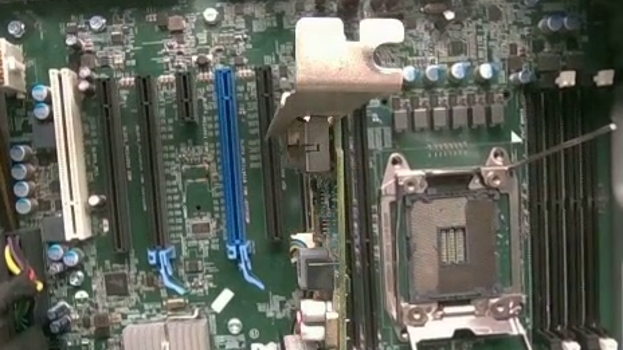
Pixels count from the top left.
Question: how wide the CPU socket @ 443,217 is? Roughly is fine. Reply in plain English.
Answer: A grasp on the CPU socket @ 443,217 requires a jaw opening of about 8 cm.

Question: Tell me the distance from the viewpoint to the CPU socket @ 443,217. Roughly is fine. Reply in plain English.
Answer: The picture puts the CPU socket @ 443,217 at a depth of 28 cm.

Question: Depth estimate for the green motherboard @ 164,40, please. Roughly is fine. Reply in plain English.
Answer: The camera sees the green motherboard @ 164,40 at a depth of 27 cm.

